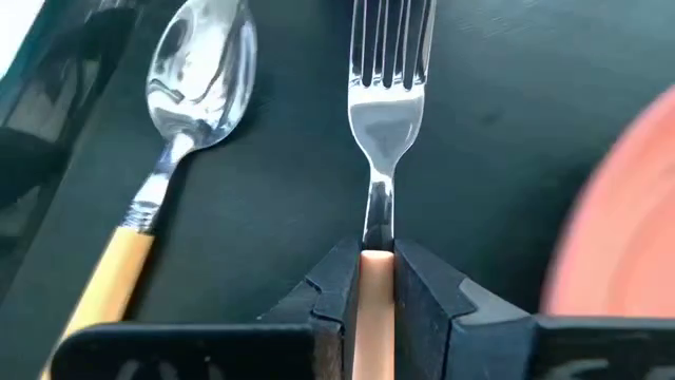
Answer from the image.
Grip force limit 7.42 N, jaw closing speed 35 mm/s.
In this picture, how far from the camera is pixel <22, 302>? Around 130 mm.
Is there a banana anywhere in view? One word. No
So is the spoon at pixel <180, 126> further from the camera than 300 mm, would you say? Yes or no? No.
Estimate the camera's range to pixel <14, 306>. Around 130 mm.
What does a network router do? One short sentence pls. It forwards data packets between different networks.
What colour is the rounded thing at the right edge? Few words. Pinkish coral
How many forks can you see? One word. One
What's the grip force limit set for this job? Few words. 7.42 N
